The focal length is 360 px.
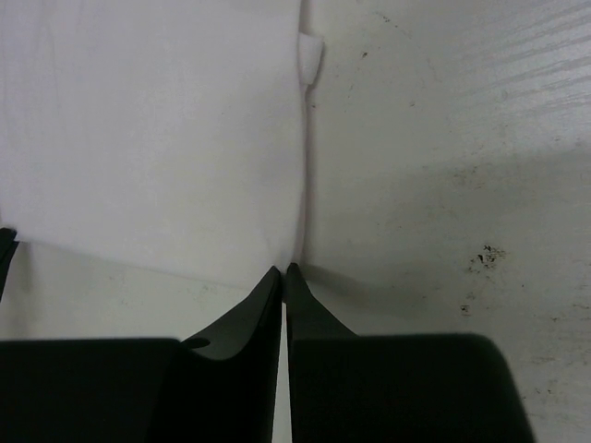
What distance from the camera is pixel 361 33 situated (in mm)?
119

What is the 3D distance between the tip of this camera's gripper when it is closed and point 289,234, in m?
0.015

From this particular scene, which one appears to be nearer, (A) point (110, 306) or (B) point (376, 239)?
(B) point (376, 239)

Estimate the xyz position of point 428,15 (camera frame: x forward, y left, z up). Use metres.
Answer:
(0.106, -0.039, 0.062)

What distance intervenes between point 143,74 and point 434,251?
172 mm

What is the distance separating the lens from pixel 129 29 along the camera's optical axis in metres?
0.193

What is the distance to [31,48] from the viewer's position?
0.271 metres

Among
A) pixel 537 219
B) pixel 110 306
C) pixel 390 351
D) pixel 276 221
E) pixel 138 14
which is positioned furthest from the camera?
pixel 110 306

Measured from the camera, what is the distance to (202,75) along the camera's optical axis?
0.166 meters

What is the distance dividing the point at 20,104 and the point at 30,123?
0.072ft

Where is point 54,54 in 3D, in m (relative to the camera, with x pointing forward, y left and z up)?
(0.251, 0.170, 0.119)

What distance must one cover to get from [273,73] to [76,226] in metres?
0.216

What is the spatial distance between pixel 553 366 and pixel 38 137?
360mm

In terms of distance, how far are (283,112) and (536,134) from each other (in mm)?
86

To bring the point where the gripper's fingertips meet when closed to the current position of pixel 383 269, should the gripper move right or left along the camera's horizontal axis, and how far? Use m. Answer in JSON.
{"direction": "right", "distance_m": 0.036}

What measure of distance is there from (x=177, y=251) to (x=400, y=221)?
129 millimetres

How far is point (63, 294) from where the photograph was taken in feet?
1.043

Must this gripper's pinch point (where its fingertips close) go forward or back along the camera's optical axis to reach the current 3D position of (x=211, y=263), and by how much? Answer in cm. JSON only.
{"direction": "forward", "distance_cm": 3.7}

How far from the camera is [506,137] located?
99 mm

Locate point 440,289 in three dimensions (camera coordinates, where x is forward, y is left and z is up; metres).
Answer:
(0.118, -0.047, -0.021)

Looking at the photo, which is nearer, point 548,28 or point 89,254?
point 548,28

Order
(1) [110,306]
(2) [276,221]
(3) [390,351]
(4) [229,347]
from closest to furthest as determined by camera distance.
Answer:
(3) [390,351], (4) [229,347], (2) [276,221], (1) [110,306]

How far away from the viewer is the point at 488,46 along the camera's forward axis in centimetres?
9.8

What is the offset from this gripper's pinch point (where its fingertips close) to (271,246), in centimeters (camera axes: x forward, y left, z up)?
(0.9, 0.6, 1.0)

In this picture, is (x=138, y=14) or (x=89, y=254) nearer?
(x=138, y=14)

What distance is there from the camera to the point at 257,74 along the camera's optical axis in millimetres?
147

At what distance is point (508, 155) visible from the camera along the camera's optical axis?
100 millimetres
